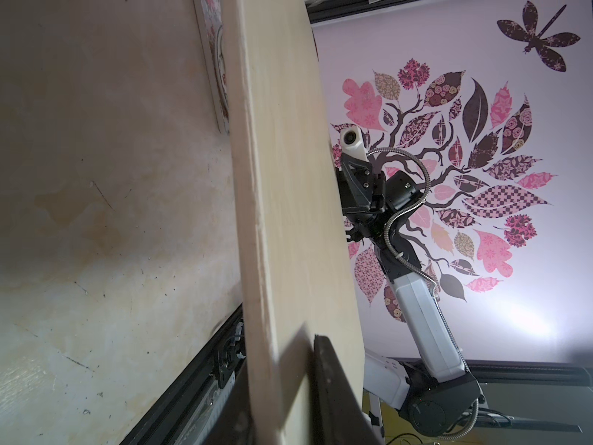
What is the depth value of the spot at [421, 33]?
731 millimetres
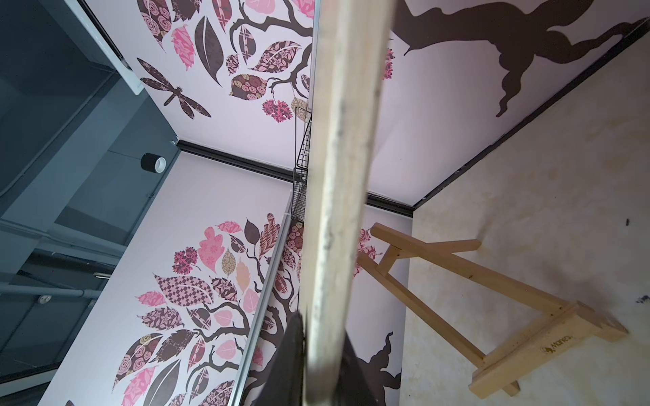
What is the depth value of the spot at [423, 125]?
562 millimetres
